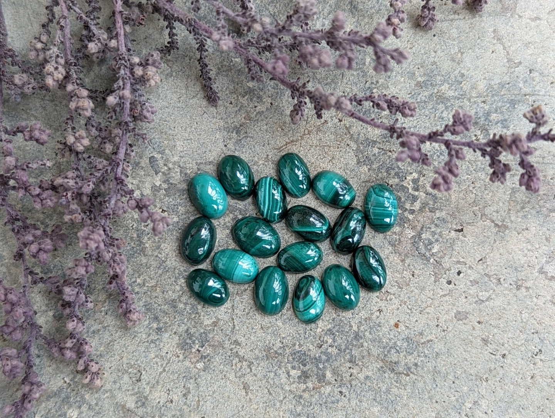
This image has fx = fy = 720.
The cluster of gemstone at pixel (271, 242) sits 0.20 m from the camera.
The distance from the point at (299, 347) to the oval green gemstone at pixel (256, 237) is 0.03 m.
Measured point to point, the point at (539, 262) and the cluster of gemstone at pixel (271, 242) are 0.07 m apart.
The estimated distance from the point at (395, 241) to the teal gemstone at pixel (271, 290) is 0.04 m.
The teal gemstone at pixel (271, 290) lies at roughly 0.20 m from the camera.
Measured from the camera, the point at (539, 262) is 0.20 m away.
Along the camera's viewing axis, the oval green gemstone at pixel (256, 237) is 0.20 m out.
